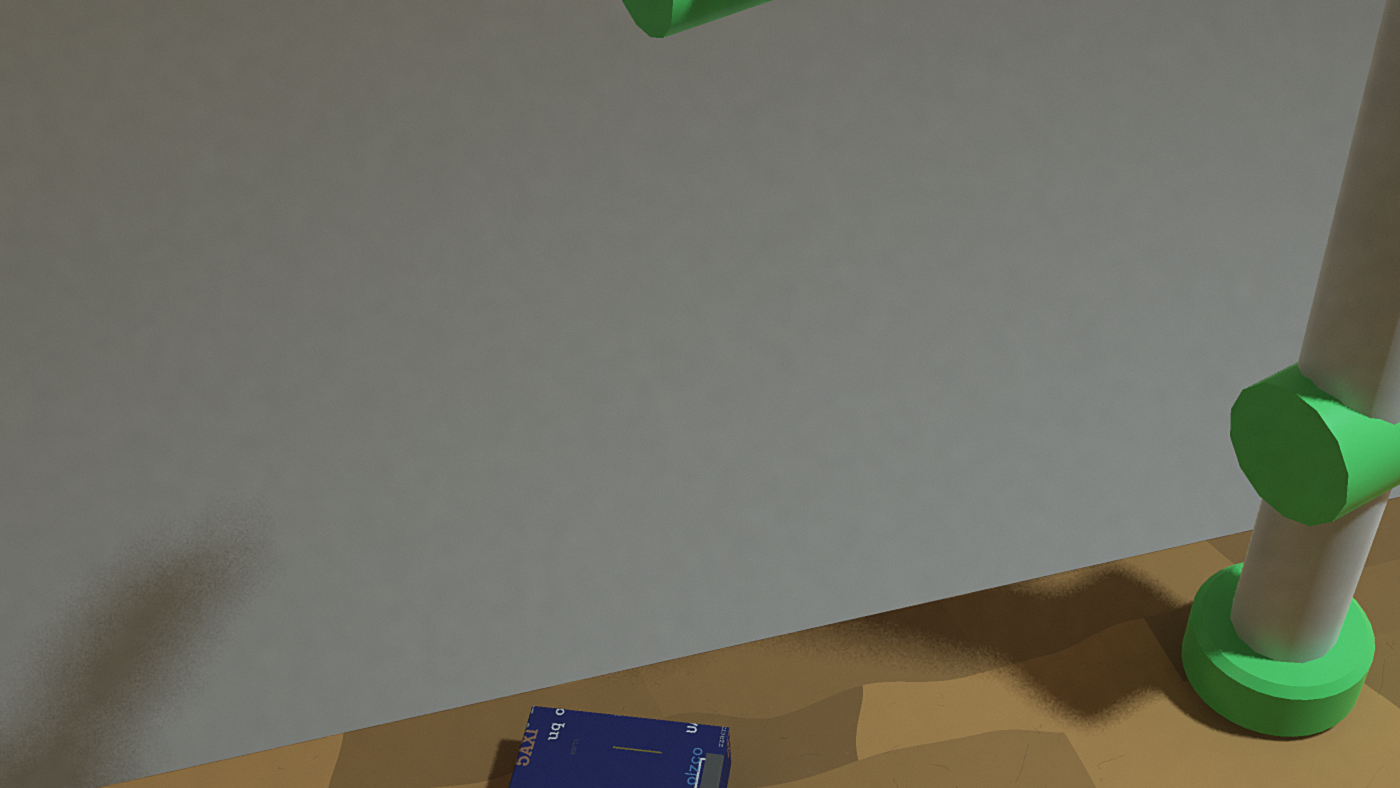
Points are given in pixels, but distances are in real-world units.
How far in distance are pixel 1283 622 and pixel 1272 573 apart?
26 mm

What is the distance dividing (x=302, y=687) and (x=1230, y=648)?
128.6 centimetres

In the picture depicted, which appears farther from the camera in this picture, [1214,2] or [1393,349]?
[1214,2]

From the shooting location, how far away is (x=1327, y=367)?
0.592m

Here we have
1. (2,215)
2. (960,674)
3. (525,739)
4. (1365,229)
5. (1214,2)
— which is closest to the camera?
(1365,229)

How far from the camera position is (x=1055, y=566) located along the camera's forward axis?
1.854m

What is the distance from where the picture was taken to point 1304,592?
664 mm

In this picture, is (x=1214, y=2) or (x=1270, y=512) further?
(x=1214, y=2)

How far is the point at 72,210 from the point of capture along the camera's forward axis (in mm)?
2458

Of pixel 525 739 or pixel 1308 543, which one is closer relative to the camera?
pixel 1308 543

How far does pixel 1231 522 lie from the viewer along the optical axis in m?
1.891

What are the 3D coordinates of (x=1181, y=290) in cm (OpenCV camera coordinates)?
(66.0, -14.2, 220.2)

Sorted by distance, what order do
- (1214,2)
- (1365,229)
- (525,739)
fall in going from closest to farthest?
(1365,229)
(525,739)
(1214,2)

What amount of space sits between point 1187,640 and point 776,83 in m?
2.002

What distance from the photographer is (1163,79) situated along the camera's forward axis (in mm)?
2584

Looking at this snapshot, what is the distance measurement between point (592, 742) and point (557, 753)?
16mm

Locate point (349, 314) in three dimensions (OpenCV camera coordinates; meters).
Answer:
(-0.490, -0.111, 2.246)

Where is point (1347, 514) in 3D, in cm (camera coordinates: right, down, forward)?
(25.4, 4.7, 63.0)

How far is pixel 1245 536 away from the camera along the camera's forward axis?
2.606 ft

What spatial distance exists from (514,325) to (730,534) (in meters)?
0.493

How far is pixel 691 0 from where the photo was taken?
26.93 inches

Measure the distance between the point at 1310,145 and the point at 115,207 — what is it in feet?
5.983

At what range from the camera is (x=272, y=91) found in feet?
8.796
